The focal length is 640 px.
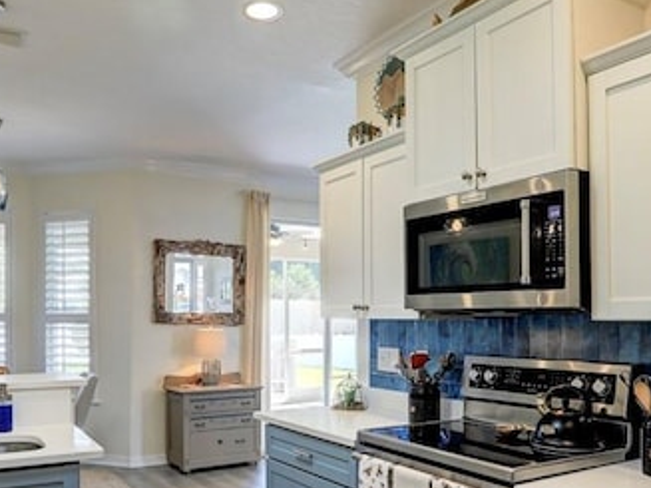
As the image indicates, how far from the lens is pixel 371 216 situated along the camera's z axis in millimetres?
3022

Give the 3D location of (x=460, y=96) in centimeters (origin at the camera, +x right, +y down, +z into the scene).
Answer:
(49, -53, 244)

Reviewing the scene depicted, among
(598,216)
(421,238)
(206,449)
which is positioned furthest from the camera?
(206,449)

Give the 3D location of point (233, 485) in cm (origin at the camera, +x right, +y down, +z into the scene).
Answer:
(-74, 194, 491)

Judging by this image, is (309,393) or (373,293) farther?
(309,393)

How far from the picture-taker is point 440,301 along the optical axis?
2465 millimetres

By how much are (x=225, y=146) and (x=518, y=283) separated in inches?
144

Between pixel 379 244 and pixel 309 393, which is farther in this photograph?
pixel 309 393

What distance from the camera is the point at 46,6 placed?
9.62 ft

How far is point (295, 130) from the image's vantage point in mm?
4927

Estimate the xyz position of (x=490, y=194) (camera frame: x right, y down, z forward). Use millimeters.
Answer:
(566, -164, 2264)

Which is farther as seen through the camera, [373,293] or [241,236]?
[241,236]

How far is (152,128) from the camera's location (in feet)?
15.9

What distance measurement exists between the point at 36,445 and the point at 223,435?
319 centimetres

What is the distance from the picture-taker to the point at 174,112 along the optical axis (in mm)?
4464

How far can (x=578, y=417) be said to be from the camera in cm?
213

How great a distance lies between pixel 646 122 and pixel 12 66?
3.23 meters

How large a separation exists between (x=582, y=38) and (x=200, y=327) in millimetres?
4440

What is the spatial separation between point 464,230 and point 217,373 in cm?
379

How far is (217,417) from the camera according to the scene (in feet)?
17.7

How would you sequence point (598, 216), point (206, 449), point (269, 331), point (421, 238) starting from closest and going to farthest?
point (598, 216) < point (421, 238) < point (206, 449) < point (269, 331)

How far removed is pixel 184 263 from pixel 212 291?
0.38 m

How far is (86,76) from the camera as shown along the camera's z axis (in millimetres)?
3775
